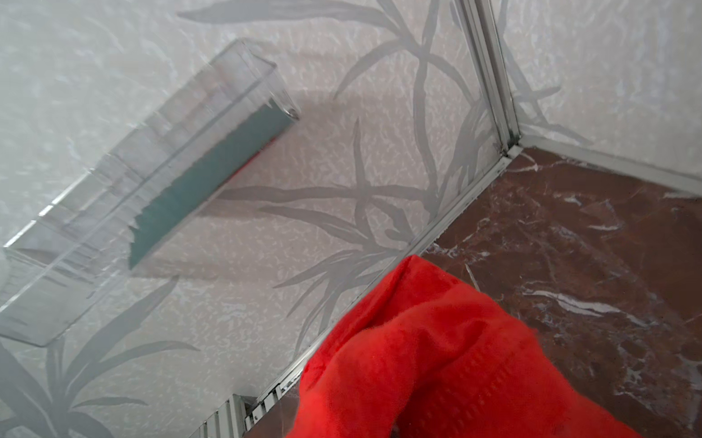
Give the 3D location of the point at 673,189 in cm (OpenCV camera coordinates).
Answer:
(41.0, -3.5, 37.8)

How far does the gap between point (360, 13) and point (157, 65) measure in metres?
0.26

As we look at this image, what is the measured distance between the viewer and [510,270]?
433 mm

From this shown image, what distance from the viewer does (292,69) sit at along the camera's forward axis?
0.41 m

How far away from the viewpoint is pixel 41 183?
1.154ft

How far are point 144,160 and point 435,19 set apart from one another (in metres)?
0.44

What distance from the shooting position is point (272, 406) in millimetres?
523

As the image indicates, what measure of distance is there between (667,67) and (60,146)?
26.67 inches

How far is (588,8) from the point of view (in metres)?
0.36

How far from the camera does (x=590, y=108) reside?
44.3 cm

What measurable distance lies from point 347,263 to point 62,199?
0.41 meters

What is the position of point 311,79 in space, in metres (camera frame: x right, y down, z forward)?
(-0.054, -0.179, 0.429)

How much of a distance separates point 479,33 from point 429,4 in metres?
0.09

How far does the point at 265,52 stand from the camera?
0.39 m

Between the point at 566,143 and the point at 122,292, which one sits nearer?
the point at 122,292

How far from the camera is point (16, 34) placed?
302mm

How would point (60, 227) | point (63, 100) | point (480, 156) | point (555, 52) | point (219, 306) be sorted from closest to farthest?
point (63, 100), point (60, 227), point (555, 52), point (219, 306), point (480, 156)

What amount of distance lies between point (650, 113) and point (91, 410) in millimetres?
901

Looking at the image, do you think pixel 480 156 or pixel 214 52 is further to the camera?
pixel 480 156

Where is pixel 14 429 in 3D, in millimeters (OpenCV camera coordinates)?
(-495, 291, 446)

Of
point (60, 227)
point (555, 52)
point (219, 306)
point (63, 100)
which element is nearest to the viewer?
point (63, 100)

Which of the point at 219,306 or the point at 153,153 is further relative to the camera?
the point at 219,306

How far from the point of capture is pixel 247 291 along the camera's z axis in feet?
1.70
